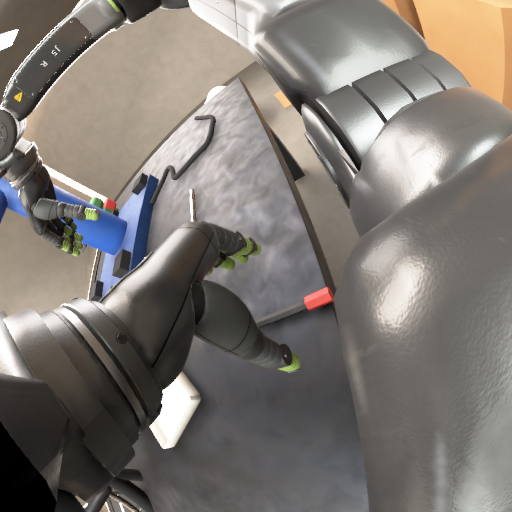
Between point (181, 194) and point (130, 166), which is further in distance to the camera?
point (130, 166)

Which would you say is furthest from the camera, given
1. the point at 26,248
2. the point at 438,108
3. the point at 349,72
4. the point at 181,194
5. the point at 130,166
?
the point at 130,166

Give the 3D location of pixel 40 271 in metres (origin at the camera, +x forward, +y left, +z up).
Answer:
(3.623, 5.510, -0.396)

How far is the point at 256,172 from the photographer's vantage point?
53.5 cm

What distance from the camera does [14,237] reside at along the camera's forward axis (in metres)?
3.109

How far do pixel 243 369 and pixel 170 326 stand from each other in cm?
34.5

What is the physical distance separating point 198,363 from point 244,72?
17.069 ft

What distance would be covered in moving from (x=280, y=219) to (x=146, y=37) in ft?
18.016

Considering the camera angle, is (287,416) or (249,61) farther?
(249,61)

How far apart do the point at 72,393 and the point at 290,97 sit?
17.4cm

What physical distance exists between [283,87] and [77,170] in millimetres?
7627

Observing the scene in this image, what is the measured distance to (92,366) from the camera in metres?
0.042

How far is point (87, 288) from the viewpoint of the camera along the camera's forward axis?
185.99 inches

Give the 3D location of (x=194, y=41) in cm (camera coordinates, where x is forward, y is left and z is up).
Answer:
(288.8, 130.4, 454.7)

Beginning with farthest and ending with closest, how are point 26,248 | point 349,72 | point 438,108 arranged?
point 26,248 > point 349,72 > point 438,108

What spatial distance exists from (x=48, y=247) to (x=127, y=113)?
410.9 centimetres

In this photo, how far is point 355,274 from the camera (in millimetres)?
32

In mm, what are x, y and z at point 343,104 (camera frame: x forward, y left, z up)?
(73, -38, 65)

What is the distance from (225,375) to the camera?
0.383 metres

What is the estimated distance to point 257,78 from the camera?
2.942m

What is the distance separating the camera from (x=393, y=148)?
0.181 ft

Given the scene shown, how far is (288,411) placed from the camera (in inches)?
11.35

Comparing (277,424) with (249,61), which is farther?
(249,61)
